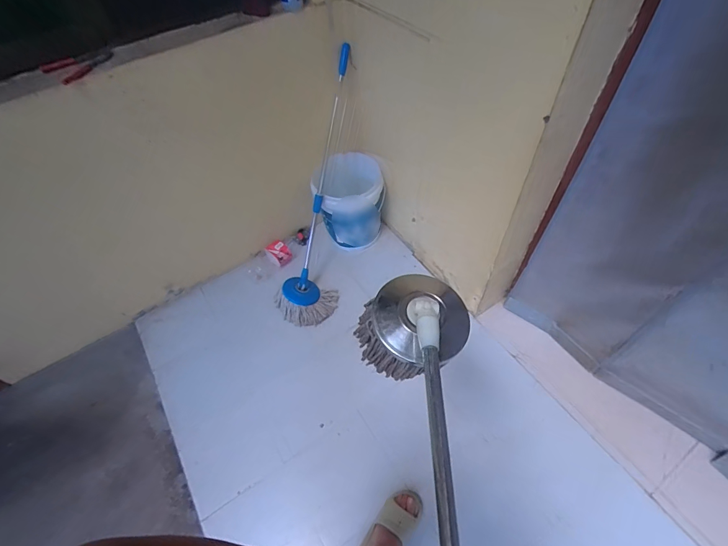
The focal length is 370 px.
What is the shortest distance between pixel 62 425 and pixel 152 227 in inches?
32.10

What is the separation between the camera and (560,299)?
129.3 cm

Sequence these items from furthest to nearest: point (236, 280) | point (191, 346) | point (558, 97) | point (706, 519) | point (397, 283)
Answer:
point (236, 280), point (191, 346), point (706, 519), point (558, 97), point (397, 283)

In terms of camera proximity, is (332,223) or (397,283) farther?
(332,223)

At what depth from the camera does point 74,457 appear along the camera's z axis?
4.329 ft

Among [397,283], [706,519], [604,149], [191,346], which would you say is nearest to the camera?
[397,283]

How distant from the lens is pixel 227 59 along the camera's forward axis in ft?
4.250

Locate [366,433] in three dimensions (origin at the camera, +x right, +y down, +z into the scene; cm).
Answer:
(0.9, 56.0, 128.8)

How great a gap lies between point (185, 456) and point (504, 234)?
130.2 centimetres

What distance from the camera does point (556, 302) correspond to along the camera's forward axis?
52.06 inches

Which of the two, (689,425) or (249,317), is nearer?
(689,425)

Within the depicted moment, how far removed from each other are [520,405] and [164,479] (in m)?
1.264

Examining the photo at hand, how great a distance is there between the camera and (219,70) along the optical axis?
1.315 m

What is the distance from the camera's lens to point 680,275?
2.995 ft

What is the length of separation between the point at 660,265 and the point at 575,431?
64.7 centimetres

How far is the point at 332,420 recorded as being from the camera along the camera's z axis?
1.318m

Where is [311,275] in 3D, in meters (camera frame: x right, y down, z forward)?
(-0.235, 0.011, 1.670)

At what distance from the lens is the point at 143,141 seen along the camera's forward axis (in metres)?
1.336

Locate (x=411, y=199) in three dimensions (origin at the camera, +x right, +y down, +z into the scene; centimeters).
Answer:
(19.8, -30.4, 153.0)

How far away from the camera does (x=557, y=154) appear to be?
3.156ft

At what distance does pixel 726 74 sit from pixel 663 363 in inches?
30.21

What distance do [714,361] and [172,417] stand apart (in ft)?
5.520

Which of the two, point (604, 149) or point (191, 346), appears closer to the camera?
point (604, 149)
